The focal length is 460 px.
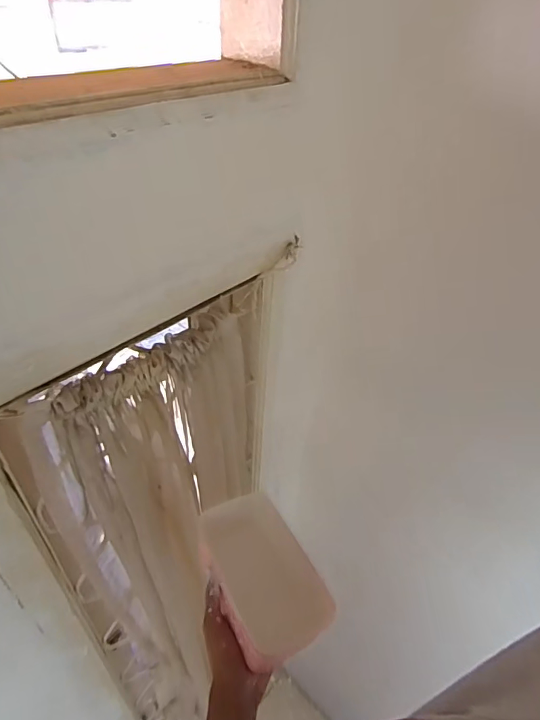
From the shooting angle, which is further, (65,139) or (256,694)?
(256,694)

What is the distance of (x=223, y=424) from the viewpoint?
25.24 inches

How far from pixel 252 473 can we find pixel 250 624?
1.130 ft

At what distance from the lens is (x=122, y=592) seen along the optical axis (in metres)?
0.72

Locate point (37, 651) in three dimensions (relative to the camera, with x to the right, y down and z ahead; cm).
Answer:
(-32.8, 41.1, 64.7)

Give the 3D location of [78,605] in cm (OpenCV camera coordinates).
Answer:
(-28.5, 36.6, 68.2)

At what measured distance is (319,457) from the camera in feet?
3.42

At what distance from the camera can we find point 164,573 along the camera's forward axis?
682 millimetres

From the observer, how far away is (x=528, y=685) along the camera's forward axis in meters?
0.26

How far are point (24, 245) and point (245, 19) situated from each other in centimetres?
32.7

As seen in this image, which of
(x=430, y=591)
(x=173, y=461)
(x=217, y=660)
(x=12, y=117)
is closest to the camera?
(x=12, y=117)

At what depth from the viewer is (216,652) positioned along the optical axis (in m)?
0.53

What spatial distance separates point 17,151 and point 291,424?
809 millimetres

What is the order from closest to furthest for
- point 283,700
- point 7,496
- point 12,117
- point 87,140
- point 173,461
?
point 12,117 → point 87,140 → point 7,496 → point 173,461 → point 283,700

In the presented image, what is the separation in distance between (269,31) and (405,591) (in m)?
0.98

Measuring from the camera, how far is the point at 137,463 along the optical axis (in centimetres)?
55.2

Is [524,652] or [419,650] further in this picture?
[419,650]

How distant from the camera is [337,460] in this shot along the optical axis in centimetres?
99.8

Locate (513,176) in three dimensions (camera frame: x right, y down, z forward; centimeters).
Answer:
(26.9, -20.3, 50.8)

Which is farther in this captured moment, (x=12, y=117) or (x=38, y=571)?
(x=38, y=571)

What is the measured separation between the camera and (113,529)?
1.907 feet

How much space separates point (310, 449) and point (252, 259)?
0.59m

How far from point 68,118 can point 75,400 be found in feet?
0.81
